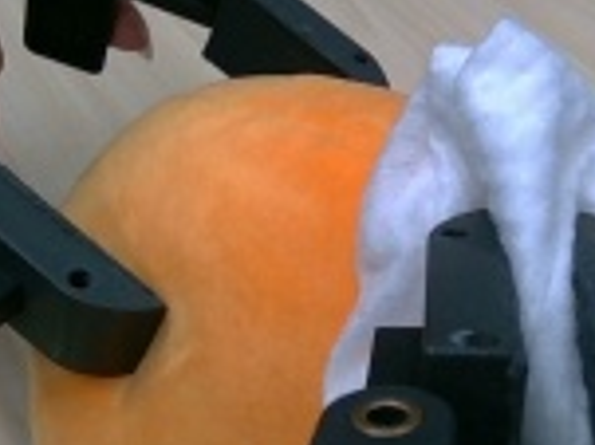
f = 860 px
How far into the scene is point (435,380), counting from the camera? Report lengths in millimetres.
71 millimetres, roughly.
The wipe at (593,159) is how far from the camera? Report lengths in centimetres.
Maybe 11.4 centimetres.
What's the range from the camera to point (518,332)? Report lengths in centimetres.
It's 7.5 centimetres away.
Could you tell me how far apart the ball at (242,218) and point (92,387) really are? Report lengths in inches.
Roughly 1.3 inches in a straight line.
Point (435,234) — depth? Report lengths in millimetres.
Roughly 93 millimetres.
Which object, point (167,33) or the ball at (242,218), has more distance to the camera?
Point (167,33) is more distant.
